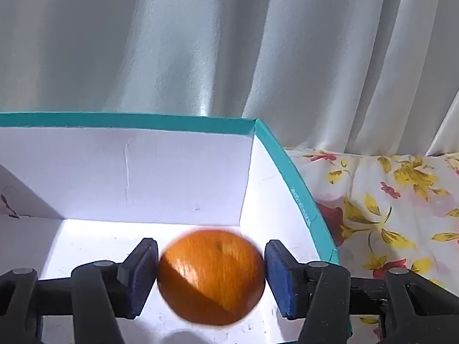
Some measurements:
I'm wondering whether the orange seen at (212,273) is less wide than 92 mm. yes
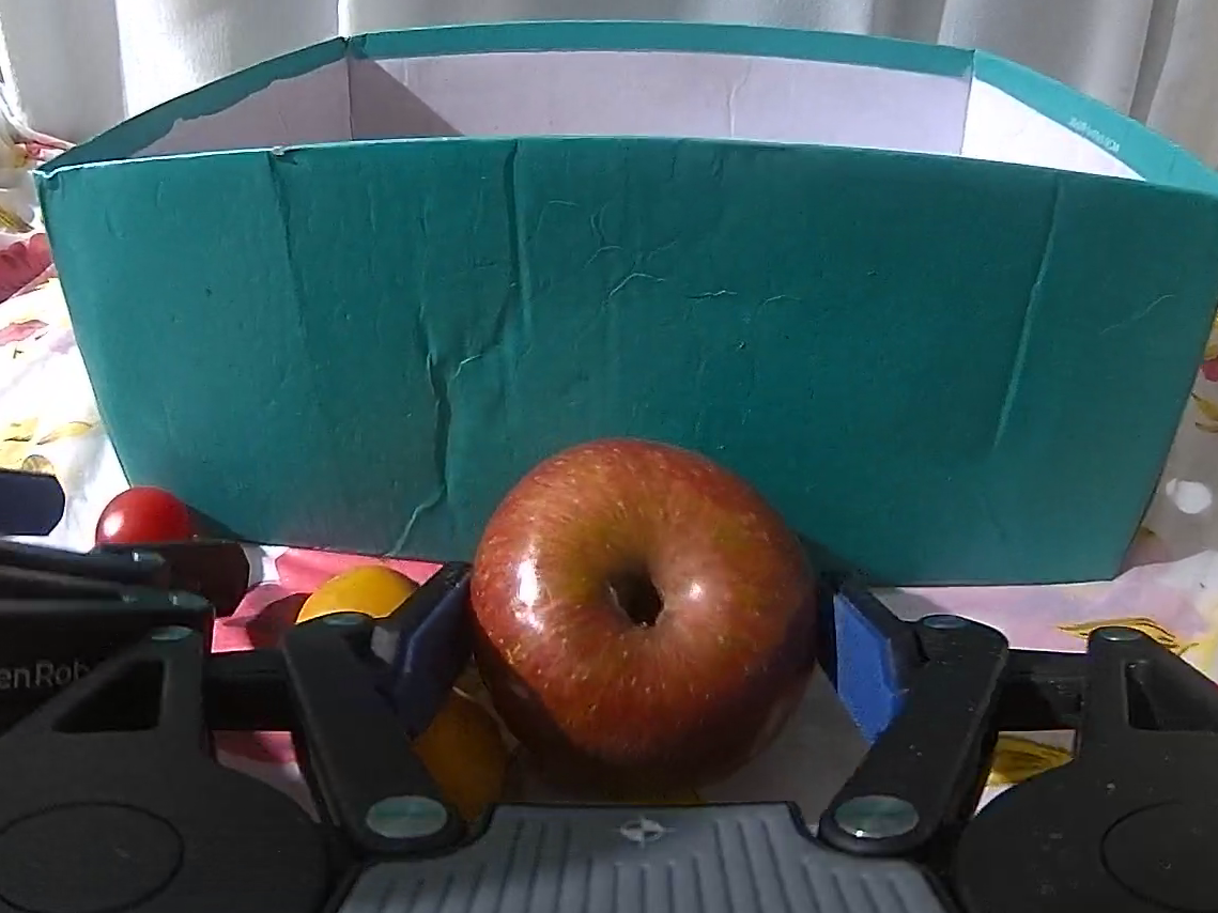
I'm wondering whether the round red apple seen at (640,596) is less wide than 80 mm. yes
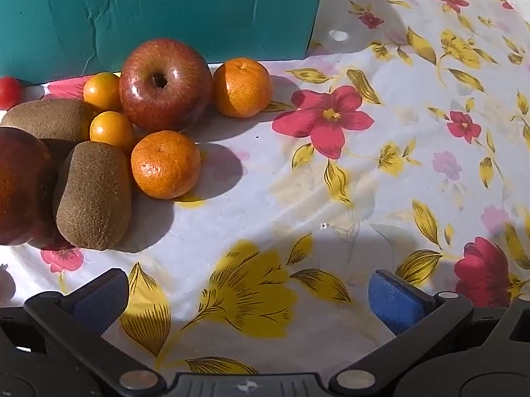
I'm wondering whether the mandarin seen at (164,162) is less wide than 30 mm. no
